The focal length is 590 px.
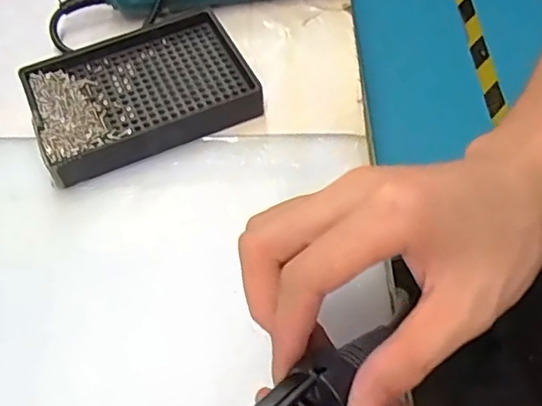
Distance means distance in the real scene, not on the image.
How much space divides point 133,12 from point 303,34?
0.125 m

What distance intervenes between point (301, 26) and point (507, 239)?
26.4 cm

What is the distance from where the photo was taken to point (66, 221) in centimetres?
34.5

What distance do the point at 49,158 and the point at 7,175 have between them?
0.131 ft

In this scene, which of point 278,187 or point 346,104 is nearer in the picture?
point 278,187

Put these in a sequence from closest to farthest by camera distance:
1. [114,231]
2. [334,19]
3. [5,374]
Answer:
[5,374]
[114,231]
[334,19]

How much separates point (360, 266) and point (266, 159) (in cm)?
16.0

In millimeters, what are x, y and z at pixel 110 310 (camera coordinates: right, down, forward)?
(-88, 59, 318)

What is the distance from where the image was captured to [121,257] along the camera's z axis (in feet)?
1.096

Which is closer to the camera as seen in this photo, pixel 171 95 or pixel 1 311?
pixel 1 311

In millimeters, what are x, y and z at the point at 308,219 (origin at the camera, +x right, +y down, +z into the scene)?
(14, 6, 232)

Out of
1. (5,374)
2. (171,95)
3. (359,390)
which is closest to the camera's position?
(359,390)

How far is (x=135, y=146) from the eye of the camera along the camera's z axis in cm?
35.4

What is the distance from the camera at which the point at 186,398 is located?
0.297 m

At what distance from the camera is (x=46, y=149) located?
0.343 metres

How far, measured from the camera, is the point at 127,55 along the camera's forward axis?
0.399m

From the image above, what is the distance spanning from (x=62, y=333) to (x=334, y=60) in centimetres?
25.5

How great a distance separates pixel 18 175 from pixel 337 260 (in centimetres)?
23.3

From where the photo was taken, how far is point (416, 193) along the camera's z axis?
218 millimetres

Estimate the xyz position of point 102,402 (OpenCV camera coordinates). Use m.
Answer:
(-0.085, 0.100, 0.293)

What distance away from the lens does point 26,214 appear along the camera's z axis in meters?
0.346

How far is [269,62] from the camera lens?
0.419m

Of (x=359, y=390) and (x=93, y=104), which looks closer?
(x=359, y=390)
